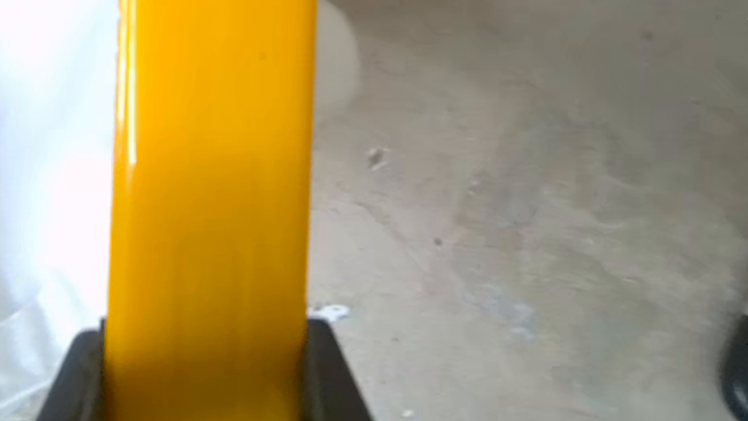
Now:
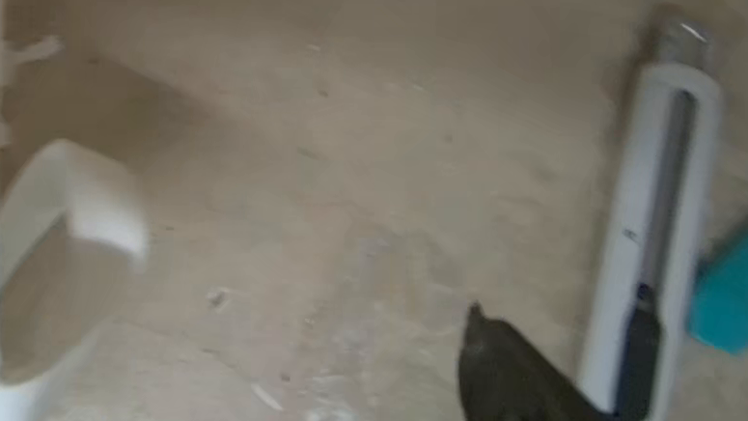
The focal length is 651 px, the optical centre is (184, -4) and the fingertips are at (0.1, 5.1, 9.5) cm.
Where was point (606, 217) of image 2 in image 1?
out of view
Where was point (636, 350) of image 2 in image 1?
out of view
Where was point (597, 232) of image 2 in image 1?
out of view
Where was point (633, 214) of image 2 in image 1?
out of view
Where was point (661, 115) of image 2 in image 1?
out of view
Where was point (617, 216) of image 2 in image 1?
out of view
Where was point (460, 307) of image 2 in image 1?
[635, 204]
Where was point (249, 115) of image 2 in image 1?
out of view
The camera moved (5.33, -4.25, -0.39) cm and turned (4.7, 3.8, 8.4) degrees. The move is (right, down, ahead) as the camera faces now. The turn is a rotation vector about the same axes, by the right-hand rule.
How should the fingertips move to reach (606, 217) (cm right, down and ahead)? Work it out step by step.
In image 1: out of view, so can't triangulate
Depth by eye ≈ 24.2 cm
Right of the camera ≈ 15.7 cm
Down from the camera ≈ 7.7 cm
From the fingertips = (right, down, depth) - fingertips = (15.7, 7.7, 24.2) - (0.1, 5.1, 9.5) = (15.6, 2.6, 14.7) cm
Would the fingertips close on that exact spot? no
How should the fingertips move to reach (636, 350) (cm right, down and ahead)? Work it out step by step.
In image 1: out of view, so can't triangulate
Depth by eye ≈ 22.2 cm
Right of the camera ≈ 15.5 cm
Down from the camera ≈ 11.3 cm
From the fingertips = (right, down, depth) - fingertips = (15.5, 11.3, 22.2) - (0.1, 5.1, 9.5) = (15.4, 6.2, 12.7) cm
Would the fingertips close on that exact spot? no
